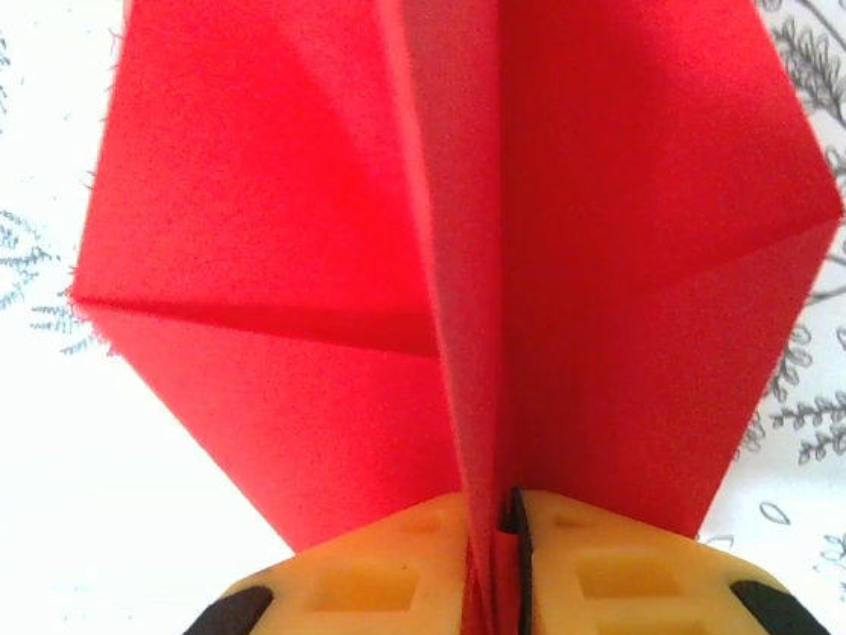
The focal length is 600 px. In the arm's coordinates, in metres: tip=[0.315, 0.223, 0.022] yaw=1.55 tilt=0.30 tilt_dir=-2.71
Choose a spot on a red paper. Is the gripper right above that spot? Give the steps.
Red paper: at (518, 284)
Spot straight below the gripper: (498, 517)
Error right in the image ≈ 0.004 m
Error up in the image ≈ 0.038 m
Image right, in the arm's axes = (cos(yaw), sin(yaw)) = (cos(1.55), sin(1.55)) = (0.021, 1.000)
Image up, in the arm's axes = (-sin(yaw), cos(yaw)) = (-1.000, 0.021)
Move = error right × image right + error up × image up = 0.004 × (0.021, 1.000) + 0.038 × (-1.000, 0.021) = (-0.038, 0.005) m
Goal = tip + move = (0.315, 0.223) + (-0.038, 0.005) = (0.277, 0.228) m
Distance to move = √((-0.038)² + 0.005²) = 0.038 m
Lined up (within 0.02 m)? 0.038 ≥ 0.02, so no
